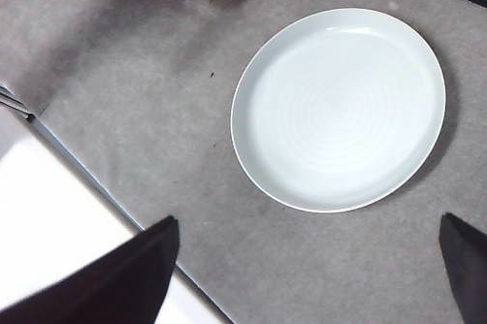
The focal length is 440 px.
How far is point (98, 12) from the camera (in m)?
0.532
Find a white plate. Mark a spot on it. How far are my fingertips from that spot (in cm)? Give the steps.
Where the fingertips would meet: at (312, 228), depth ~ 12.3 cm
White plate: at (337, 114), depth ~ 37.8 cm
Ahead = object depth - fingertip depth = 37.8 - 12.3 = 25.5 cm
Right of the fingertips ~ 2.3 cm
Down from the fingertips ~ -3.7 cm
Distance = sqrt(ahead**2 + right**2 + down**2) = sqrt(25.5**2 + 2.3**2 + (-3.7)**2) = 25.9 cm
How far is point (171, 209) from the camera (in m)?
0.401
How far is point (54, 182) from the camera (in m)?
0.454
